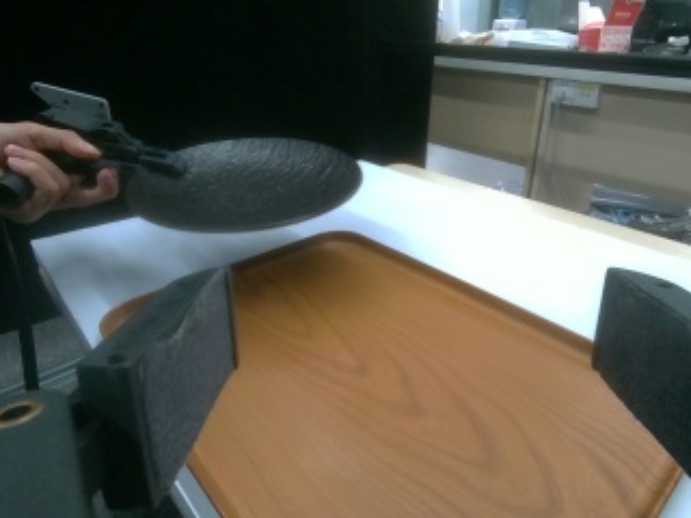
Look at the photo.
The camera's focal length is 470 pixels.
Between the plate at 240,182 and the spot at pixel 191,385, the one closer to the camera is the spot at pixel 191,385.
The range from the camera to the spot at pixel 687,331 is 75mm.
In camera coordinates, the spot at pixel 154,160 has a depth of 458mm.
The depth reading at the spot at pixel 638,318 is 86mm.
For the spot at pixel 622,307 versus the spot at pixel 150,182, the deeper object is the spot at pixel 150,182.
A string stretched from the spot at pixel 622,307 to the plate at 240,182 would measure 434mm.
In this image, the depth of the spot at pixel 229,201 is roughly 446mm.
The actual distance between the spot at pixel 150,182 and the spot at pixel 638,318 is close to 469mm.
